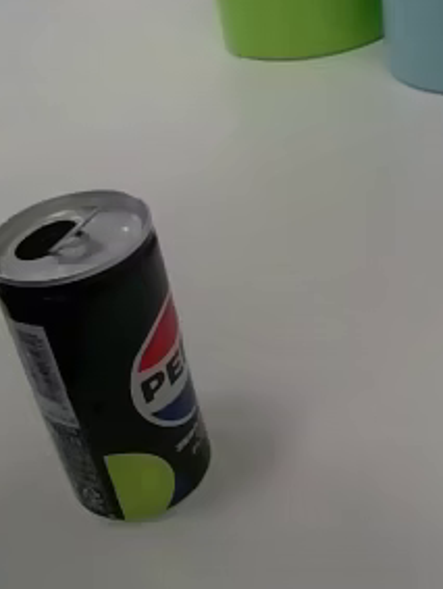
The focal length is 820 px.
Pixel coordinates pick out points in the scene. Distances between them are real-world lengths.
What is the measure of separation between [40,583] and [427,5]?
0.414 metres

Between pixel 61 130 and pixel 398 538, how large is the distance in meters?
0.428

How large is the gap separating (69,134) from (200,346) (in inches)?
11.18

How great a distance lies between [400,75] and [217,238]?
8.72 inches

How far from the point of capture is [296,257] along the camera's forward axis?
408mm

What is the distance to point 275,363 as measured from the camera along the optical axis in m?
0.344

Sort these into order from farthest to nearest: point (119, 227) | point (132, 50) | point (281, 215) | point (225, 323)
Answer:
point (132, 50)
point (281, 215)
point (225, 323)
point (119, 227)

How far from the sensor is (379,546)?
0.859ft

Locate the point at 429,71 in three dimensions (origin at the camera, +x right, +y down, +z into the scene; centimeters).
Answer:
(13.8, -14.8, 53.6)

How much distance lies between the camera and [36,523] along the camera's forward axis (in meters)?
0.295

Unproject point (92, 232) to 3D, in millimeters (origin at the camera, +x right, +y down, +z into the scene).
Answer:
(-39, -19, 249)

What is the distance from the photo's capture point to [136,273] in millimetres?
239

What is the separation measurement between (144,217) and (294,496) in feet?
0.362

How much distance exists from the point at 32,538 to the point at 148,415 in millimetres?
69

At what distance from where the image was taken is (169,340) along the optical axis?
0.260 meters

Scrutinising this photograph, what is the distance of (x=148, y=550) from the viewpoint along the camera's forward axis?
277 millimetres

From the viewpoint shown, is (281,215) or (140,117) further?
(140,117)

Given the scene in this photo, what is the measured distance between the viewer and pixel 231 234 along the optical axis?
0.437 meters

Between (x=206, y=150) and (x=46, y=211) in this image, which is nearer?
(x=46, y=211)

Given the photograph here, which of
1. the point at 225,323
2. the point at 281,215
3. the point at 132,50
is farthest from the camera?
the point at 132,50

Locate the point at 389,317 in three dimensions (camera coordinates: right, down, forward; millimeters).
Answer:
(73, 10, 356)

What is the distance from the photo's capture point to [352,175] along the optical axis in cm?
46.7

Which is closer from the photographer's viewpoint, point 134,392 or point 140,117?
point 134,392
